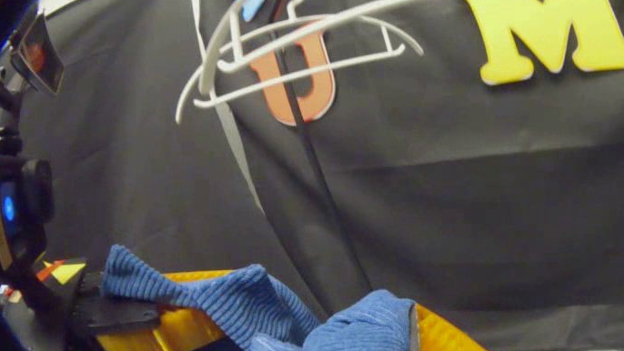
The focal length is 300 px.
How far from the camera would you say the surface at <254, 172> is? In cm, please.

about 87.9 centimetres

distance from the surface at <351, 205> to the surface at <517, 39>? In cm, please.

about 61.0 centimetres

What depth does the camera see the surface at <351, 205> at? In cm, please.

about 75.4 centimetres

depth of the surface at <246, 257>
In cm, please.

about 99.2 centimetres

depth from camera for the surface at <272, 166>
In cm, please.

about 82.7 centimetres

